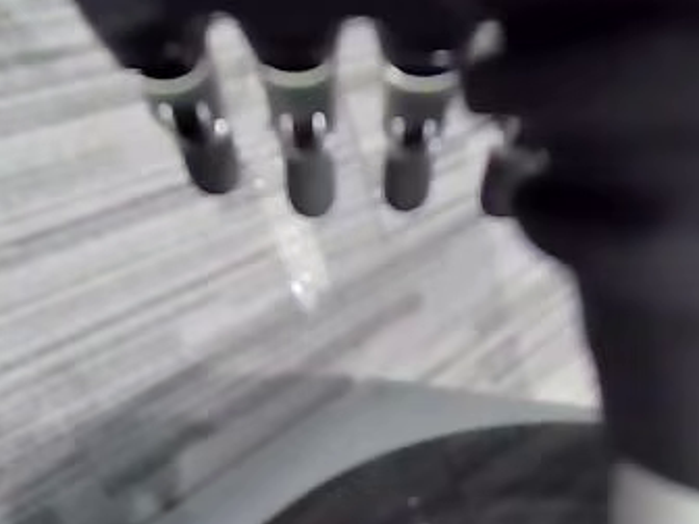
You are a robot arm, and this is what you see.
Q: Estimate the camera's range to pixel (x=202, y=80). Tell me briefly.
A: Maybe 0.137 m.
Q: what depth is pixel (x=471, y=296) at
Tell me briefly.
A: That's 1.039 m.
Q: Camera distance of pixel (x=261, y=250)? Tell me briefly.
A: Roughly 0.779 m from the viewpoint.
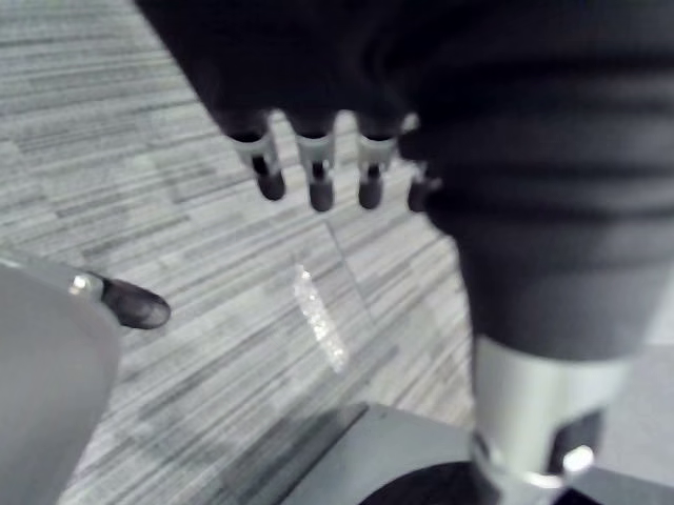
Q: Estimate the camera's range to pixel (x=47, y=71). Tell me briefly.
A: Maybe 0.519 m.
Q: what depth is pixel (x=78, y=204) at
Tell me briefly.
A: That's 0.524 m.
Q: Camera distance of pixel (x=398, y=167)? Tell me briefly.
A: Roughly 1.018 m from the viewpoint.
